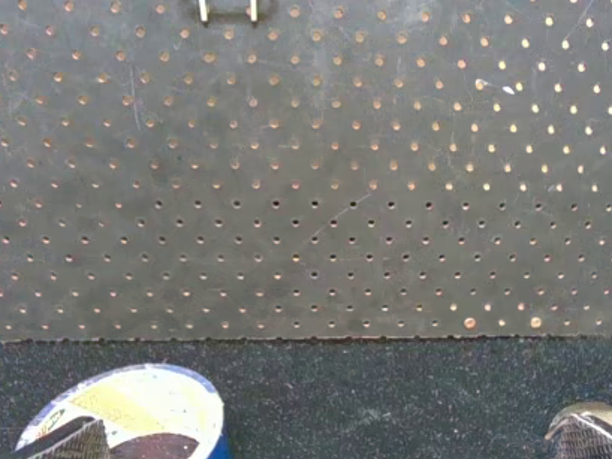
Which side edge of the image, right or left, would the tape roll near (153, 401) reach if pushed sideways along the longest route out? Right
Would a rightward sideways sweep of the gripper, in the camera's view, be the direction that could clip the tape roll near (153, 401)? No
